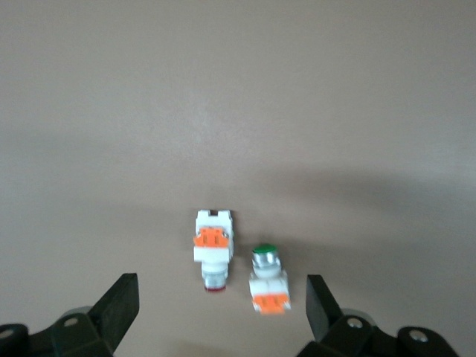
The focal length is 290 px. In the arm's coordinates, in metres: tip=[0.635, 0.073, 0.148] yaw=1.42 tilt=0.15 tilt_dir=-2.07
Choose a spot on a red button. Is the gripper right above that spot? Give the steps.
Red button: at (213, 249)
Going straight down, the gripper lands at: (250, 233)
Offset right in the picture ≈ -0.035 m
Offset up in the picture ≈ -0.010 m
Picture right, in the arm's axes = (cos(yaw), sin(yaw)) = (cos(1.42), sin(1.42)) = (0.150, 0.989)
Picture up, in the arm's axes = (-sin(yaw), cos(yaw)) = (-0.989, 0.150)
Move = offset right × picture right + offset up × picture up = -0.035 × (0.150, 0.989) + (-0.010) × (-0.989, 0.150) = (0.005, -0.036) m
Goal = tip + move = (0.635, 0.073) + (0.005, -0.036) = (0.640, 0.037) m
Length of the move = √(0.005² + (-0.036)²) = 0.036 m
Lined up (within 0.02 m)? 0.036 ≥ 0.02, so no
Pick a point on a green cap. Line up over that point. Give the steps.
Green cap: at (265, 248)
Going straight down, the gripper lands at: (250, 233)
Offset right in the picture ≈ 0.016 m
Offset up in the picture ≈ -0.013 m
Picture right, in the arm's axes = (cos(yaw), sin(yaw)) = (cos(1.42), sin(1.42)) = (0.150, 0.989)
Picture up, in the arm's axes = (-sin(yaw), cos(yaw)) = (-0.989, 0.150)
Move = offset right × picture right + offset up × picture up = 0.016 × (0.150, 0.989) + (-0.013) × (-0.989, 0.150) = (0.015, 0.014) m
Goal = tip + move = (0.635, 0.073) + (0.015, 0.014) = (0.650, 0.087) m
Length of the move = √(0.015² + 0.014²) = 0.021 m
Already lined up (within 0.02 m)? 0.021 ≥ 0.02, so no
